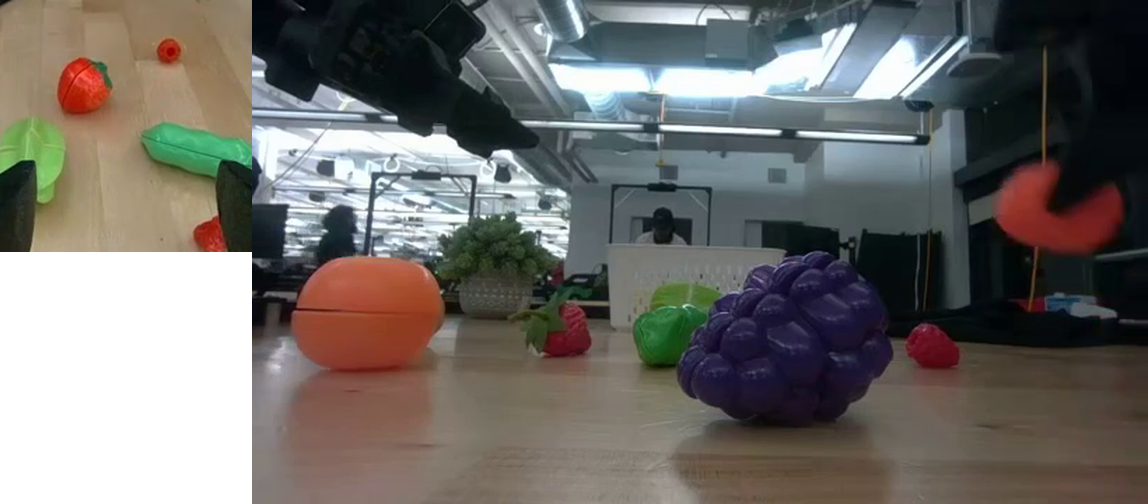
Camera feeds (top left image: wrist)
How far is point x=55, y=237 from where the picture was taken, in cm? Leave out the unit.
27.6
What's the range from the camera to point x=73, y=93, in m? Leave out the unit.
0.344
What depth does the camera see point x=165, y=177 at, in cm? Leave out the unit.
31.9
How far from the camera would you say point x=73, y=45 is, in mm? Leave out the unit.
440
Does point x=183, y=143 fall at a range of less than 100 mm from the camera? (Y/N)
N
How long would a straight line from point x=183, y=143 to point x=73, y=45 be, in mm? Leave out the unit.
189
